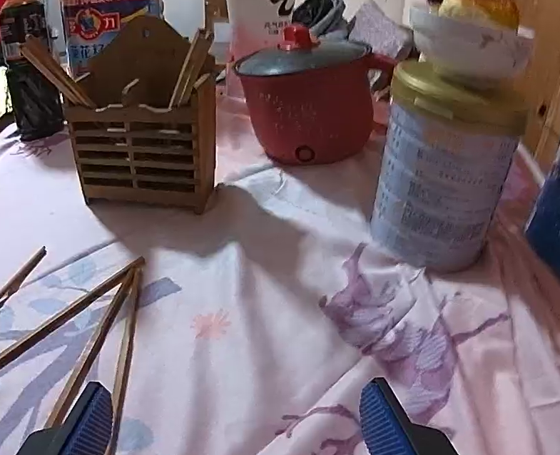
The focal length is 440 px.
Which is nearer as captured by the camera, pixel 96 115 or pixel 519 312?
pixel 519 312

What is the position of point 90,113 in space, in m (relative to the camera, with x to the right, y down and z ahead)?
(-0.186, -0.118, 0.401)

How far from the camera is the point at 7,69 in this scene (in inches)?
21.64

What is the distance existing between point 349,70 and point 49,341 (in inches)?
16.08

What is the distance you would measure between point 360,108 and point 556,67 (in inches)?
16.14

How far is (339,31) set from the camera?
120.6 centimetres

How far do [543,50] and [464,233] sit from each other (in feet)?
1.72

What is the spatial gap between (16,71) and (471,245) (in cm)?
64.9

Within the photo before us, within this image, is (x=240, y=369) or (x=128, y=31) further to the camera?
(x=128, y=31)

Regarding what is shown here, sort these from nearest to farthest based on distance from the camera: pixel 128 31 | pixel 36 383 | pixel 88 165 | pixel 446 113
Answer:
pixel 36 383
pixel 446 113
pixel 128 31
pixel 88 165

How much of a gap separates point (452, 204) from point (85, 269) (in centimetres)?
33.9

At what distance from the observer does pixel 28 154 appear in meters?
0.57

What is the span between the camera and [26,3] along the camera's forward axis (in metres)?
0.50

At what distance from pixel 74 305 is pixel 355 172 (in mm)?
354

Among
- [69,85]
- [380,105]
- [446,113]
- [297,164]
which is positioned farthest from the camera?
[380,105]

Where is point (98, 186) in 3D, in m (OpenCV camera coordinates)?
(-0.198, -0.048, 0.453)

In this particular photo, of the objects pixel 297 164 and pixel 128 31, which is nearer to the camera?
pixel 128 31

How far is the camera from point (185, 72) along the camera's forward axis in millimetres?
354

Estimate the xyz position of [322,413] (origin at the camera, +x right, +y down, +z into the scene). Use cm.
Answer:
(3.1, 12.5, 27.8)

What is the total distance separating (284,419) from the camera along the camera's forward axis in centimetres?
27.3

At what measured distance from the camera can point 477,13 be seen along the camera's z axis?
0.953ft

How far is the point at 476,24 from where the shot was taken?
11.32 inches

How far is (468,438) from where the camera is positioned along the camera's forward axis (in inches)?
9.99
